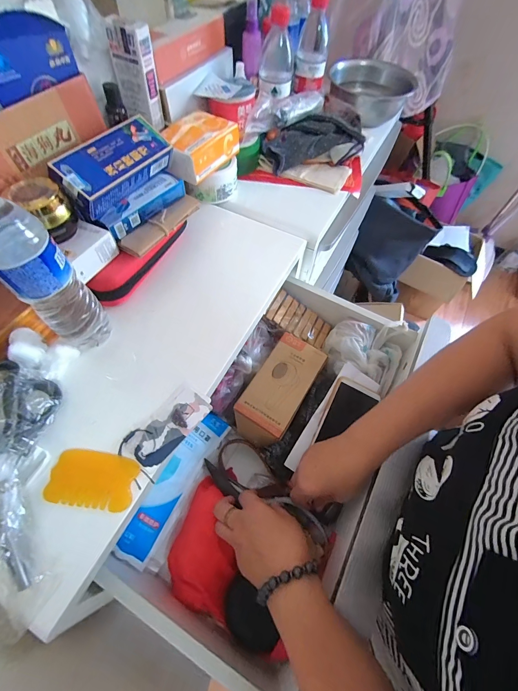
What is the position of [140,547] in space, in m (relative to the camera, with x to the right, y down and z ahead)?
(-0.151, 0.259, 0.381)

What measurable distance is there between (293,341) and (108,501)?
0.34 meters

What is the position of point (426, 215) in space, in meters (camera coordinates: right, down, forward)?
(0.670, -0.521, 1.195)

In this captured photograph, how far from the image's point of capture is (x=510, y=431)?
0.767 ft

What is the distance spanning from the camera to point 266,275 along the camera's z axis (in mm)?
559

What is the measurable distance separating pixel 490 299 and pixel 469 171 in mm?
680

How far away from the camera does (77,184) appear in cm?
35.3

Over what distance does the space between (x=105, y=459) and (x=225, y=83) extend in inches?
24.59

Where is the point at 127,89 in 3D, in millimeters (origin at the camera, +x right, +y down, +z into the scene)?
(-197, -383, 445)

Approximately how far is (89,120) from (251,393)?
436 millimetres

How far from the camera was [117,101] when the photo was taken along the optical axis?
0.43 m

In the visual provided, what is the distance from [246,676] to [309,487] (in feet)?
0.64

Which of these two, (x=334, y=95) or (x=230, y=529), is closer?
(x=230, y=529)

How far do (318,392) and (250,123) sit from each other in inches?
19.52

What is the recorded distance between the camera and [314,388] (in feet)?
1.61

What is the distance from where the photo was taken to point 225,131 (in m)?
0.48

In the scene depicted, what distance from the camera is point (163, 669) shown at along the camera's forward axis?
374mm

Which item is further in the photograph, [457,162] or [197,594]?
[457,162]

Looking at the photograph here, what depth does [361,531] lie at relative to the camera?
34.5 centimetres

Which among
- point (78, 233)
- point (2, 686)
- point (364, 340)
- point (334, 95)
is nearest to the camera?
point (2, 686)

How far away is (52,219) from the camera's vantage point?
352 mm

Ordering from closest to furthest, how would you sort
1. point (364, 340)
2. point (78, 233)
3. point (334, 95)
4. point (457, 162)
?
point (78, 233)
point (364, 340)
point (334, 95)
point (457, 162)

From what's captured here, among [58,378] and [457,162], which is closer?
[58,378]
